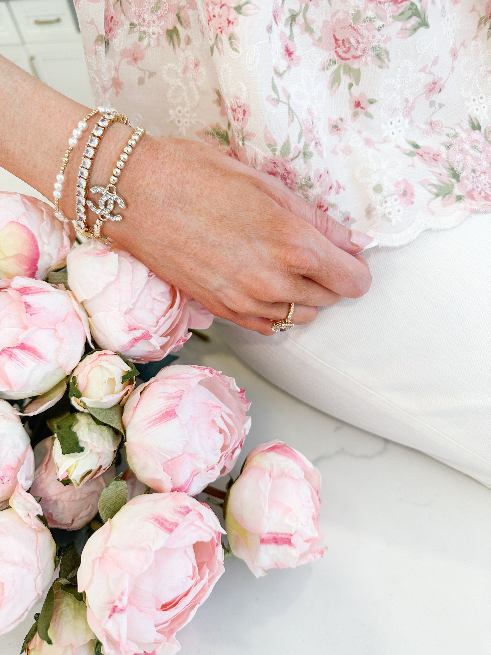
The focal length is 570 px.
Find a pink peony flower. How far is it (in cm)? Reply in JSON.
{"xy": [131, 304], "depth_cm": 26.0}
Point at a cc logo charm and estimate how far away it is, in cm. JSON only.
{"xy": [106, 203], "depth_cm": 28.2}
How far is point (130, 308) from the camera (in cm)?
26.0
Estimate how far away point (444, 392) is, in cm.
30.4
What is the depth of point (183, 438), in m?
0.243
